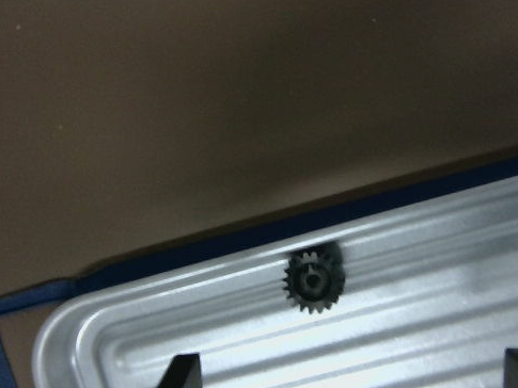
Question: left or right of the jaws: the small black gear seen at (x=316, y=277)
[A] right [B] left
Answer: B

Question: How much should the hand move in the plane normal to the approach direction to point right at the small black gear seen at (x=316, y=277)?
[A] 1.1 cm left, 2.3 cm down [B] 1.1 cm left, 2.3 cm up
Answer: B

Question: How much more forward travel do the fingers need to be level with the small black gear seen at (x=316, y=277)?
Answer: 1.8 cm

